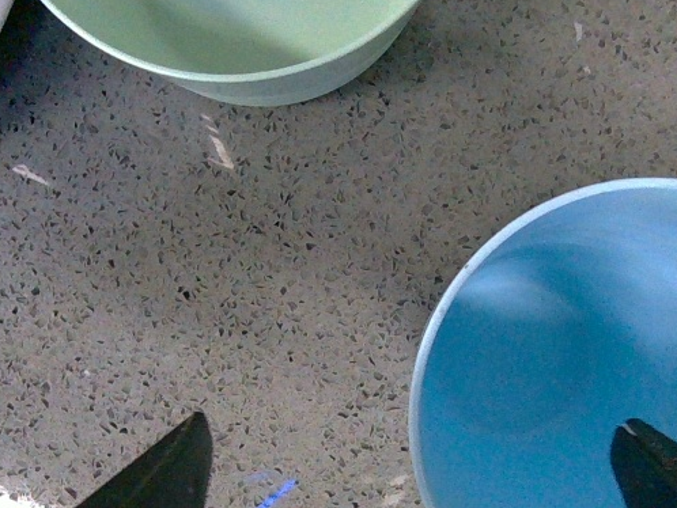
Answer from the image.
The lateral shift required before the jaws line up with the mint-green bowl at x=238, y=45 is 1.8in to the left.
From the wrist cam's viewpoint, getting the tool on the mint-green bowl means going up.
Counting only the direction the gripper points, the mint-green bowl is ahead of the jaw tips by 4.5in.
